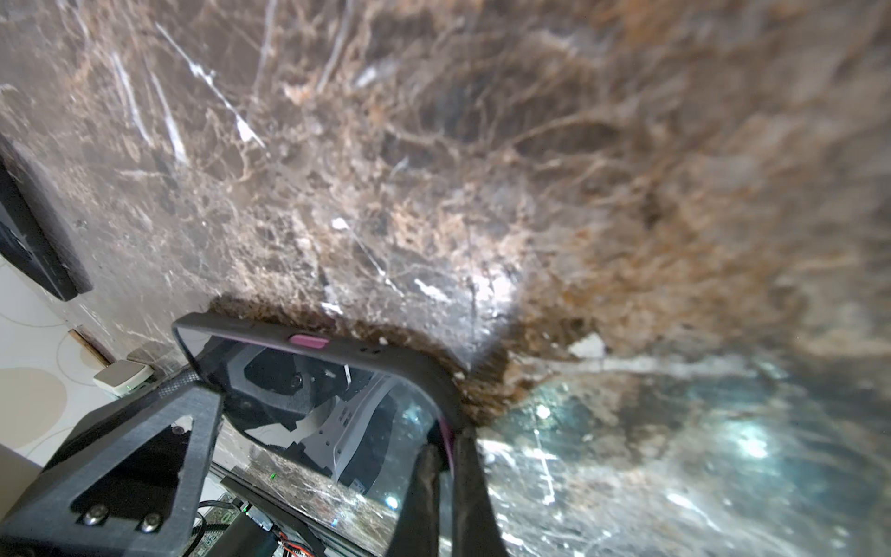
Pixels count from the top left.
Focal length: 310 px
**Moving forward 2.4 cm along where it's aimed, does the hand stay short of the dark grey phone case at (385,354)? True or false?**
false

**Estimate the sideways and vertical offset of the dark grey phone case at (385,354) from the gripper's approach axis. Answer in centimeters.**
1.7 left and 2.6 up

